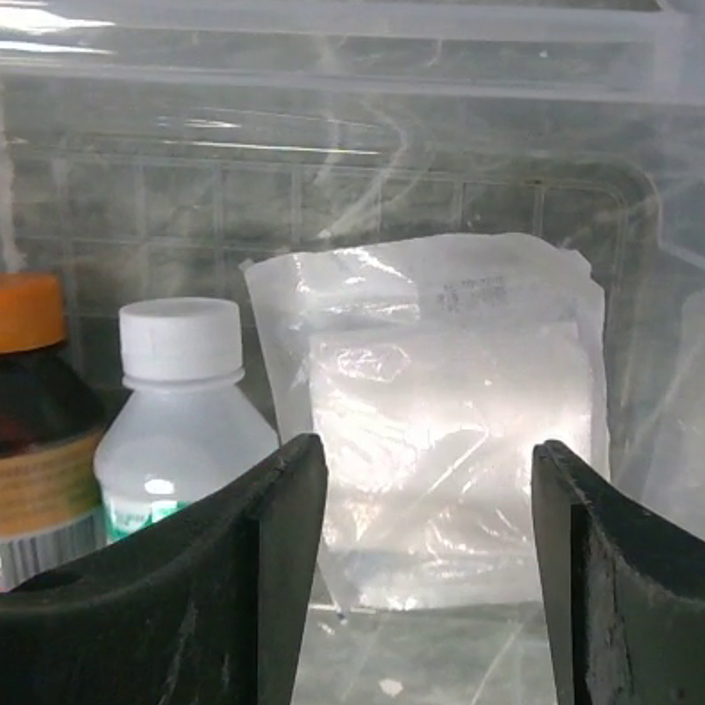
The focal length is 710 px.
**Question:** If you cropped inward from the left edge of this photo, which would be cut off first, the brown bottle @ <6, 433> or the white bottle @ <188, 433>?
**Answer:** the brown bottle

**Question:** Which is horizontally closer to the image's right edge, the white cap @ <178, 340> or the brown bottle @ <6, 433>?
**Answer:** the white cap

